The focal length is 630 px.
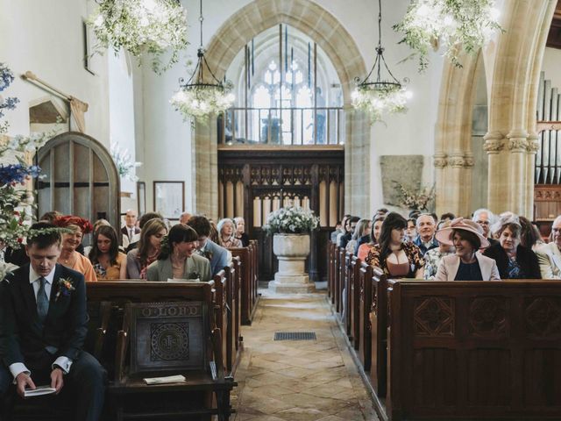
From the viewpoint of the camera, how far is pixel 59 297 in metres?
3.31

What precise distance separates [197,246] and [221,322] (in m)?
0.87

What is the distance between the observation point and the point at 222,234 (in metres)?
7.45

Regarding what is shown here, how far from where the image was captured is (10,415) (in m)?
3.16

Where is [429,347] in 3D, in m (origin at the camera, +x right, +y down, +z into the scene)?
(0.88, 0.81, 3.72)

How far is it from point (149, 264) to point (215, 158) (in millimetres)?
7417

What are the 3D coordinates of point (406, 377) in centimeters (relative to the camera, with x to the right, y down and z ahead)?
(75, 99, 373)

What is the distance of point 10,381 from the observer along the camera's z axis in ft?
10.4

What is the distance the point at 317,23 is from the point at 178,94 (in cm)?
339

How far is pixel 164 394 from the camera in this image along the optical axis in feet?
11.5

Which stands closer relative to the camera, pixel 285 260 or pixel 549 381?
pixel 549 381

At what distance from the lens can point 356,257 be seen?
5723mm

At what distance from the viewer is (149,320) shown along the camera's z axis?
3.59 metres

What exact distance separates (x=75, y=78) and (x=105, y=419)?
5.33 m

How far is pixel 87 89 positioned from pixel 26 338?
18.0 ft

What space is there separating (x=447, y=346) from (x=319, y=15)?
9.17 meters

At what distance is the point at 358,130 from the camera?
11938mm

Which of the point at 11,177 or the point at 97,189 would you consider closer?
the point at 11,177

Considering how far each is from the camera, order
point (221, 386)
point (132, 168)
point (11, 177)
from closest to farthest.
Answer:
point (11, 177), point (221, 386), point (132, 168)

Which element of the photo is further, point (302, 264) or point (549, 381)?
point (302, 264)

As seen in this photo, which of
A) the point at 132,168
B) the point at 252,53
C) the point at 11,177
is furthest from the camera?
the point at 252,53

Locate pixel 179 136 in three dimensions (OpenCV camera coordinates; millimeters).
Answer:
(-1908, -1396, 11875)

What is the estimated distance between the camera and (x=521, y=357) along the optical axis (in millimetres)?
3730
